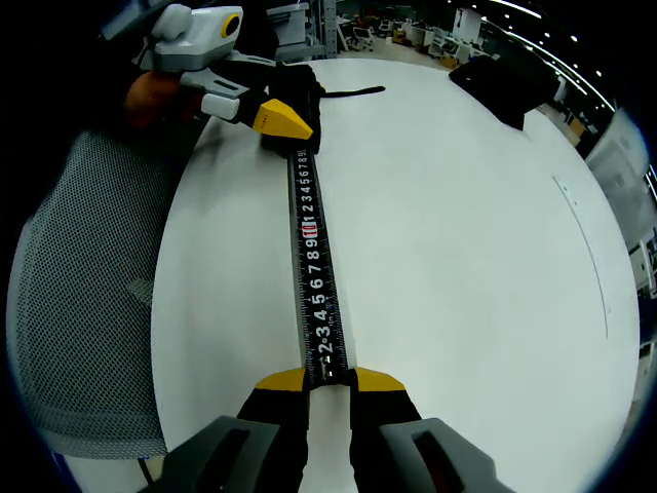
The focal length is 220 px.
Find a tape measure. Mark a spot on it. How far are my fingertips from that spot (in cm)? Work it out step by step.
Where the fingertips would meet: at (337, 359), depth ≈ 12.5 cm
Tape measure: at (318, 307), depth ≈ 12.1 cm
Ahead = object depth − fingertip depth = 12.1 − 12.5 = -0.4 cm
Right of the fingertips ≈ -1.1 cm
Down from the fingertips ≈ -3.5 cm
Distance = √(ahead² + right² + down²) = √((-0.4)² + (-1.1)² + (-3.5)²) = 3.7 cm
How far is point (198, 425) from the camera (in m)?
0.108
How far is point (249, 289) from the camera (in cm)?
14.9
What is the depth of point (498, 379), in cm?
11.4
